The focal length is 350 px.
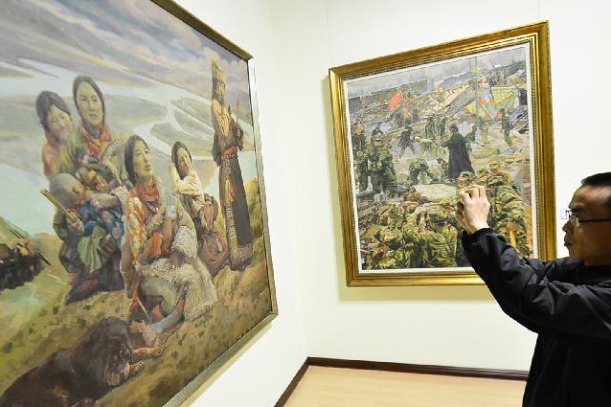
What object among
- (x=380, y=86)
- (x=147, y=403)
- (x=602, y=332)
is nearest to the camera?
(x=602, y=332)

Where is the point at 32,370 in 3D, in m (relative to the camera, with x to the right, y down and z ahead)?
(-0.80, 0.49, 0.98)

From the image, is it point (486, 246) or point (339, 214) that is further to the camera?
point (339, 214)

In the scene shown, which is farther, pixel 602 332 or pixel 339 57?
pixel 339 57

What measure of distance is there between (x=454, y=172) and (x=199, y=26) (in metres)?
1.99

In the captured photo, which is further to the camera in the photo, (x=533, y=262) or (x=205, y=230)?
(x=205, y=230)

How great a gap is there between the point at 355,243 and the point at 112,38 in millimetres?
2201

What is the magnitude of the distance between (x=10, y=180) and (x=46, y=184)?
0.33 feet

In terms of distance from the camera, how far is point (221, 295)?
6.32 ft

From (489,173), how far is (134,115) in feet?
7.81

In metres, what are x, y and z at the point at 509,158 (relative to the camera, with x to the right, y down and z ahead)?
(1.46, -0.31, 2.62)

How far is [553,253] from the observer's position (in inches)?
102

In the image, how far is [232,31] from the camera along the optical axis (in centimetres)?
242

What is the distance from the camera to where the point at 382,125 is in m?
2.84

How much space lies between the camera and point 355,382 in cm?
288

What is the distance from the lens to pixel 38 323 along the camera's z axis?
1009 millimetres

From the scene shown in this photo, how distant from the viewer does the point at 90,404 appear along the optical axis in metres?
1.14

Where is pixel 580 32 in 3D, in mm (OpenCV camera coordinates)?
(1848, -1143, 2532)

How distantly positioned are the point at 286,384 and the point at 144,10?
2641 millimetres

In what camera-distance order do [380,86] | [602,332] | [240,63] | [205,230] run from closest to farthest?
[602,332] < [205,230] < [240,63] < [380,86]

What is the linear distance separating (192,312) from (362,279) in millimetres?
1666

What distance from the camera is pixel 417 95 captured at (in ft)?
9.07

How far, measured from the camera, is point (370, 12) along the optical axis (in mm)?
2874
